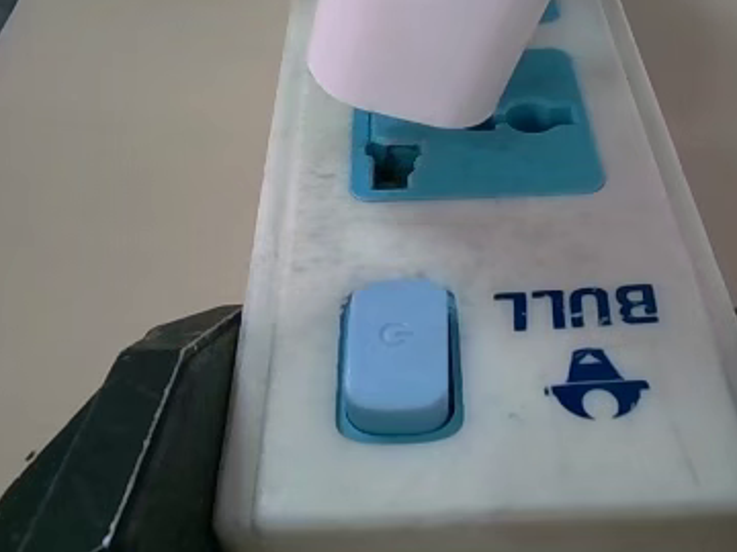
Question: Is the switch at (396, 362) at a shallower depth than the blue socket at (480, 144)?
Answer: yes

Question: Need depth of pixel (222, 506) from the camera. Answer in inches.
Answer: 3 inches

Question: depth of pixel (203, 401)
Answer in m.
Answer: 0.08 meters

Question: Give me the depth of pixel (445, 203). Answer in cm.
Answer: 10 centimeters

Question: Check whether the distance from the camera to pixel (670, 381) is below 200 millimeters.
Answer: yes

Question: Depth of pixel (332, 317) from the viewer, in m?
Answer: 0.09 meters

